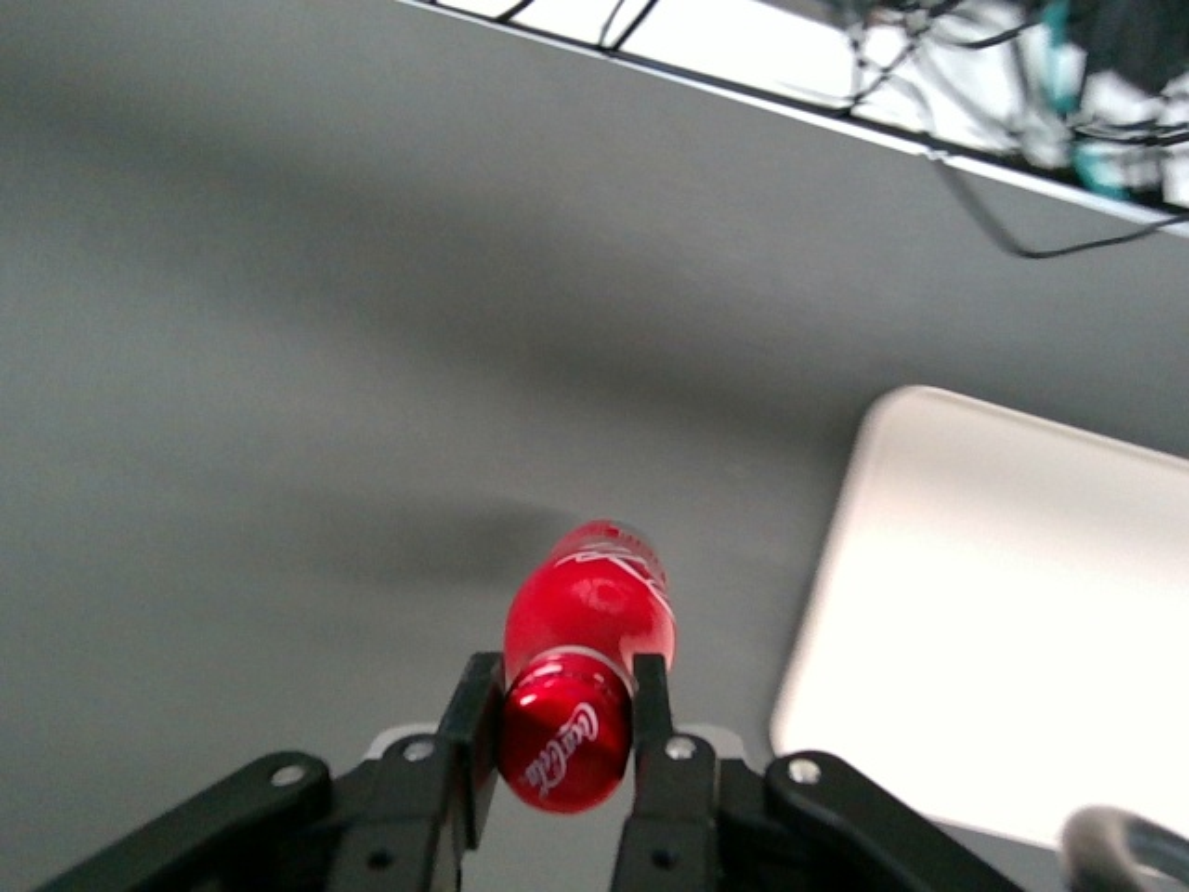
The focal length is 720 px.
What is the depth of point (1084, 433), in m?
0.455
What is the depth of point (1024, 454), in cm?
45.4
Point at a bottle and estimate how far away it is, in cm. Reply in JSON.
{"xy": [586, 632], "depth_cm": 16.5}
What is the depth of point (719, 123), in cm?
43.4
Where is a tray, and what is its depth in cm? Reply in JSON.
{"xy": [1004, 614], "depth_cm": 46.0}
